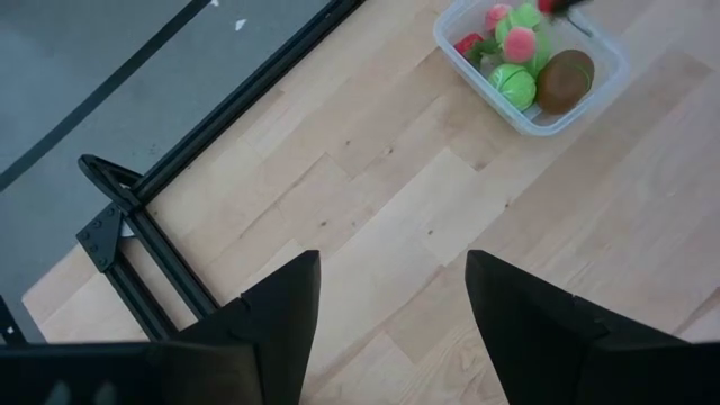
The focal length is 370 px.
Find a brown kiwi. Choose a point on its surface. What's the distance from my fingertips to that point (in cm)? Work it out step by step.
Where the fingertips would meet: at (396, 269), depth ≈ 11.0 cm
Brown kiwi: at (566, 78), depth ≈ 35.2 cm
Forward = object depth - fingertip depth = 35.2 - 11.0 = 24.2 cm
Right of the fingertips ≈ 18.8 cm
Down from the fingertips ≈ -14.4 cm
Distance = sqrt(forward^2 + right^2 + down^2) = sqrt(24.2^2 + 18.8^2 + (-14.4)^2) = 33.9 cm
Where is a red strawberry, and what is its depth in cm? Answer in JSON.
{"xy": [474, 38], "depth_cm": 39.8}
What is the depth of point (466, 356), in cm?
36.0
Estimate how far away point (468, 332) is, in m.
0.364
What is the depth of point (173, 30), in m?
1.534
